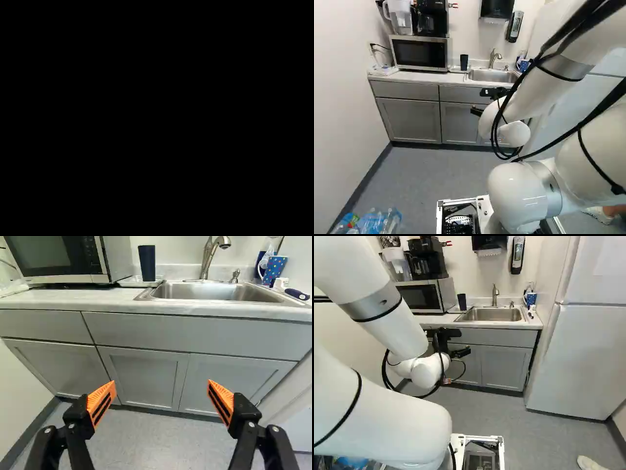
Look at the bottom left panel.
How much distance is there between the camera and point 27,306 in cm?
46.7

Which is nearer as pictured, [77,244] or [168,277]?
[77,244]

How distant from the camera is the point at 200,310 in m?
0.395

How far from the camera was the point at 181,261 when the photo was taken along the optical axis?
79.7cm

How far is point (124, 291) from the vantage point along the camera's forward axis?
1.851 ft

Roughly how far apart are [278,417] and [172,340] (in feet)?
2.190

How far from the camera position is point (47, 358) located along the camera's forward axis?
0.675 metres

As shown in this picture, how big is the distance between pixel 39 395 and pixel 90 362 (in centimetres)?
67.3

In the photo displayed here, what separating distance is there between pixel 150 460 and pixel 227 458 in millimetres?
506

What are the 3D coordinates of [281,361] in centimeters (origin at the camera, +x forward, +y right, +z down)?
(48.0, 50.7, 1.5)

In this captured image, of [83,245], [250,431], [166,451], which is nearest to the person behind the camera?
[250,431]

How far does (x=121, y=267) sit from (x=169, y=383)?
0.698 m

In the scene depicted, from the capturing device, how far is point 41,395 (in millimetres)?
912

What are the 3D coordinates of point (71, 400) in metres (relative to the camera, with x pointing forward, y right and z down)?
(1.065, -0.818, 0.388)

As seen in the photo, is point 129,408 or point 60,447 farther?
point 129,408

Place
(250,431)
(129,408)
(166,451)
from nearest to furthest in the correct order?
1. (250,431)
2. (166,451)
3. (129,408)

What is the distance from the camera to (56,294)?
517mm

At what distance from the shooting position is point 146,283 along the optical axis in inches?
23.75

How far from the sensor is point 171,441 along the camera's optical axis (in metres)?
0.840

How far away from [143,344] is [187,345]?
0.192 metres

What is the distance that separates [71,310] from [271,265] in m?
1.016

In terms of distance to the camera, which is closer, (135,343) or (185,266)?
(135,343)

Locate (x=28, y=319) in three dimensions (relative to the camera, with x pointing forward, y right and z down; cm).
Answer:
(50.7, -59.3, -17.5)
